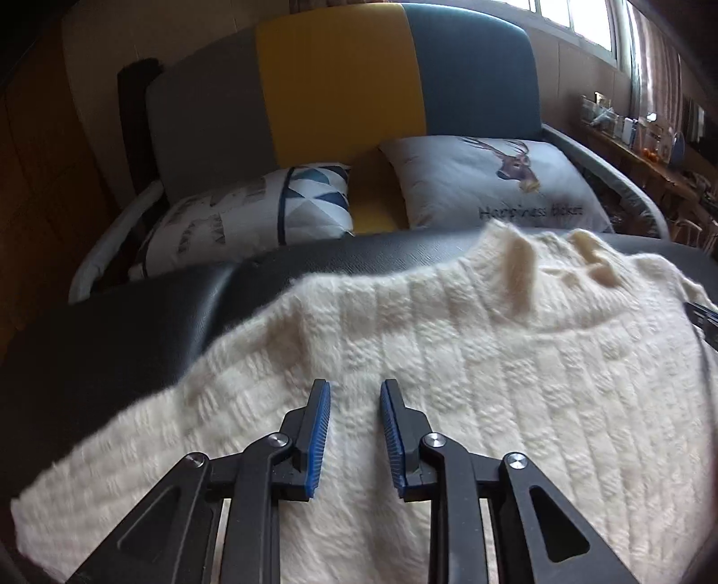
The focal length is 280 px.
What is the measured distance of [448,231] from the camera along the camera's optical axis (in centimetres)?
21.6

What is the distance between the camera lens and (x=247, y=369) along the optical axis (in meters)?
0.13

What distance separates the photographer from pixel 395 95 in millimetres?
506

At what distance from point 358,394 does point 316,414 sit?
35mm

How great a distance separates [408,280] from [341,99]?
60.8cm

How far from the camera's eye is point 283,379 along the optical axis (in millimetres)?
130

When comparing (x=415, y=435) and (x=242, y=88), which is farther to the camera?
(x=242, y=88)

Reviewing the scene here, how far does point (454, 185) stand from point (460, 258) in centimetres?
37.1

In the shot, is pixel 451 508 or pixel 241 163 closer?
pixel 451 508

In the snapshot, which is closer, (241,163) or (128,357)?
(128,357)

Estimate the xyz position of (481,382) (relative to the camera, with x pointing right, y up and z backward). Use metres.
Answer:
(0.063, -0.035, -0.123)

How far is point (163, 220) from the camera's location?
50.7 cm

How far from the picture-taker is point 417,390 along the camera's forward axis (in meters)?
0.12

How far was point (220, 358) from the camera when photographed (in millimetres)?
134

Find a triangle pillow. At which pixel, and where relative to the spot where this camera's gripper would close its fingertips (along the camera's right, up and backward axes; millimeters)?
(251, 215), offset (-182, 207, -321)

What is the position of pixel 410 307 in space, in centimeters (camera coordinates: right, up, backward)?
(3.1, 0.2, -14.6)

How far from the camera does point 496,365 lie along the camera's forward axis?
126 millimetres

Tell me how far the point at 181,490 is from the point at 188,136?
2.710 ft
